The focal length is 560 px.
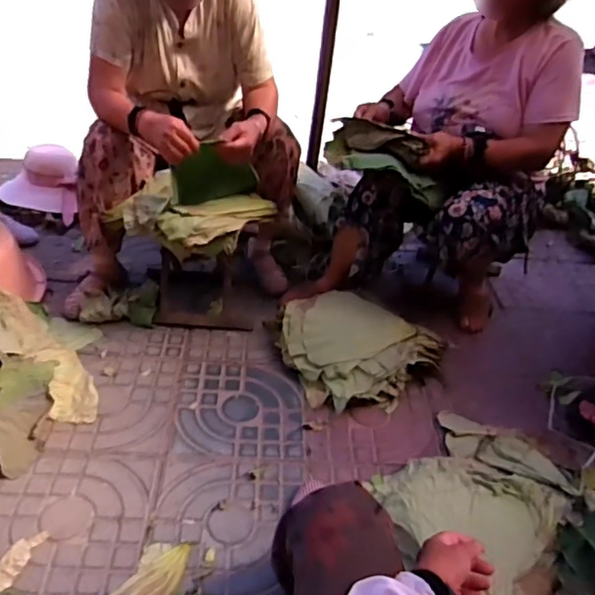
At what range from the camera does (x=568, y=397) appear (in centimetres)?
137.5

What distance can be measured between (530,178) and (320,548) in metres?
1.195

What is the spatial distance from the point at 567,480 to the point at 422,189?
2.403 feet

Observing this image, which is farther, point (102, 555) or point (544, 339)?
point (544, 339)

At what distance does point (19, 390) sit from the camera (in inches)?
45.83

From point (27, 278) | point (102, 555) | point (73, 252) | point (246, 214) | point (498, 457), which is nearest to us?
point (102, 555)

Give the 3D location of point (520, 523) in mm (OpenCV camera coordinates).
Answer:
(423, 431, 1021)

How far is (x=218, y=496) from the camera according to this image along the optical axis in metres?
1.086

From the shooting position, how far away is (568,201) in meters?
2.034

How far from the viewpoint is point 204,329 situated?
1.506 m

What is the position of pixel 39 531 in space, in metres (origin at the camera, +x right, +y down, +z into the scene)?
(-0.469, 0.427, 0.981)

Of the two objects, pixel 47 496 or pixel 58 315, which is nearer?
pixel 47 496

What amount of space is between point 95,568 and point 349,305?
32.84 inches

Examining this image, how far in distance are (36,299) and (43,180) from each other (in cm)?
49.2

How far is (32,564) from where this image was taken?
3.033 ft

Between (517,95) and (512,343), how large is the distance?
62.9cm

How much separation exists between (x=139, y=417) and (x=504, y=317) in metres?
1.054

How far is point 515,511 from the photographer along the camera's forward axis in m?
1.036

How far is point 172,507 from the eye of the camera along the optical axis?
1.054 m

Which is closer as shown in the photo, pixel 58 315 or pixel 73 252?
pixel 58 315

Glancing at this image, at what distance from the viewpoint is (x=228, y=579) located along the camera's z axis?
95.4cm

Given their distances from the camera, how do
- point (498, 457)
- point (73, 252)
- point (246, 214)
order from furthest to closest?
point (73, 252), point (246, 214), point (498, 457)

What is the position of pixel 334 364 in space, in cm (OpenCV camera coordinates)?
(9.0, 16.6, 134.0)
